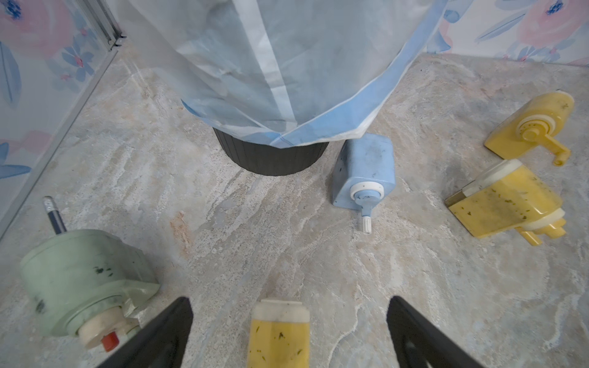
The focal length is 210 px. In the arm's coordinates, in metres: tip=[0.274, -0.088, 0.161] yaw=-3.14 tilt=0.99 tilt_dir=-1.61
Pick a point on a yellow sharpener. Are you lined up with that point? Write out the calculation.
Yellow sharpener: at (278, 334)
Going straight down, the gripper lands at: (284, 307)
Offset right in the picture ≈ -0.004 m
Offset up in the picture ≈ -0.016 m
Picture right, in the arm's axes = (cos(yaw), sin(yaw)) = (cos(-3.14), sin(-3.14)) = (-1.000, -0.002)
Picture up, in the arm's axes = (-sin(yaw), cos(yaw)) = (0.002, -1.000)
Move = offset right × picture right + offset up × picture up = -0.004 × (-1.000, -0.002) + (-0.016) × (0.002, -1.000) = (0.004, 0.016) m
Target = tip + move = (0.274, -0.088) + (0.004, 0.016) = (0.278, -0.072) m
Distance to move = √(0.004² + 0.016²) = 0.016 m
Lined up (within 0.02 m)? 0.016 < 0.02, so yes
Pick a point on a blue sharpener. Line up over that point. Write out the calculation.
Blue sharpener: at (367, 169)
Going straight down, the gripper lands at: (284, 307)
Offset right in the picture ≈ 0.087 m
Offset up in the picture ≈ 0.121 m
Picture right, in the arm's axes = (cos(yaw), sin(yaw)) = (cos(-3.14), sin(-3.14)) = (-1.000, -0.002)
Picture up, in the arm's axes = (-sin(yaw), cos(yaw)) = (0.002, -1.000)
Move = offset right × picture right + offset up × picture up = 0.087 × (-1.000, -0.002) + 0.121 × (0.002, -1.000) = (-0.087, -0.121) m
Target = tip + move = (0.274, -0.088) + (-0.087, -0.121) = (0.187, -0.209) m
Distance to move = √((-0.087)² + (-0.121)²) = 0.149 m
Lined up before moving (within 0.02 m)? 0.149 ≥ 0.02, so no
